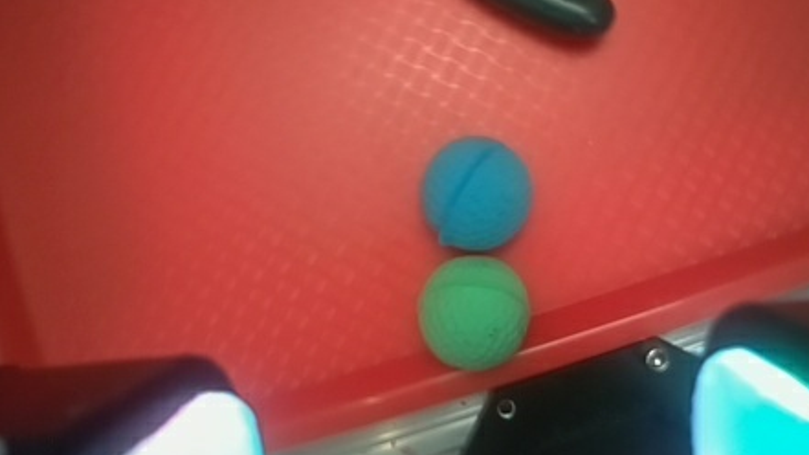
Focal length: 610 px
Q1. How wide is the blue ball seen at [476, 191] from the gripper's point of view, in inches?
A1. About 1.5 inches

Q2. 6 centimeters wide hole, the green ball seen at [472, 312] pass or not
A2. Yes

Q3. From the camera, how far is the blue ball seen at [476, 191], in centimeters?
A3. About 20.6 centimeters

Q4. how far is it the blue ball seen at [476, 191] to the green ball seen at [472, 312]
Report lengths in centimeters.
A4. About 4.1 centimeters

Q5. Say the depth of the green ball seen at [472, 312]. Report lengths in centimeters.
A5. About 20.2 centimeters

